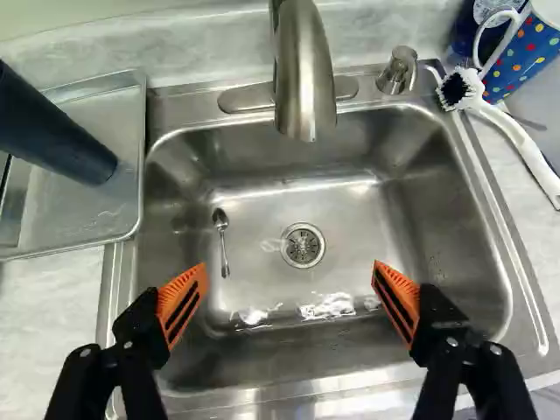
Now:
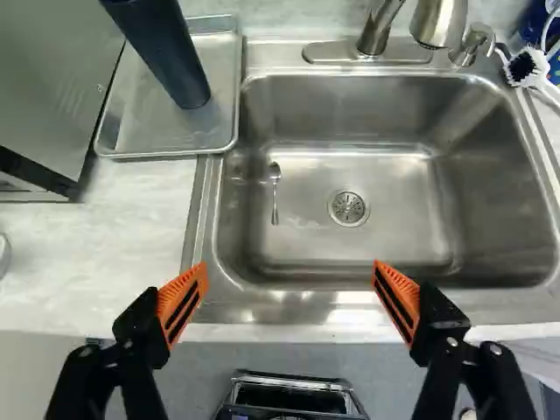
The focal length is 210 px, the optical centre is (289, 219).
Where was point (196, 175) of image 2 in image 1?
[104, 264]
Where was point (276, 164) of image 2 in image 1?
[220, 210]
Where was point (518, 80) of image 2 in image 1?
[452, 105]
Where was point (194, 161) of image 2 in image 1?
[102, 247]
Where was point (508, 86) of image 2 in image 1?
[443, 110]
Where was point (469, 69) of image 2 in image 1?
[400, 97]
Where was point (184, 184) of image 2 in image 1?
[92, 276]
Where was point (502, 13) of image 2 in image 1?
[431, 27]
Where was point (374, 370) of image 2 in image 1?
hidden
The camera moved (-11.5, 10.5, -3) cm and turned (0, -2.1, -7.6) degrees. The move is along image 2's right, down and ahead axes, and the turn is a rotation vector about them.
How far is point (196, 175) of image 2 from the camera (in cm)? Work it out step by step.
In image 1: (104, 264)
Lens distortion: small
Corrected for the turn = (104, 264) rotated by (0, 2.1, 7.6) degrees = (113, 239)
Shift in x = 113 - 196 = -83 px
Pixels from centre = 113 - 289 = -176 px
Depth = (focal length * move right - pixels from centre * move ahead) / shift = (210 * (-11.5) - (-176) * (-3)) / (-83) = (-2415 - 528) / (-83) = -2943 / (-83) = 35.5 cm
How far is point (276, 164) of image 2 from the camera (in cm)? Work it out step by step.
In image 1: (220, 210)
Lens distortion: small
Corrected for the turn = (220, 210) rotated by (0, 2.1, 7.6) degrees = (230, 202)
Shift in x = 230 - 276 = -46 px
Pixels from centre = 230 - 289 = -59 px
Depth = (focal length * move right - pixels from centre * move ahead) / shift = (210 * (-11.5) - (-59) * (-3)) / (-46) = (-2415 - 177) / (-46) = -2592 / (-46) = 56.3 cm
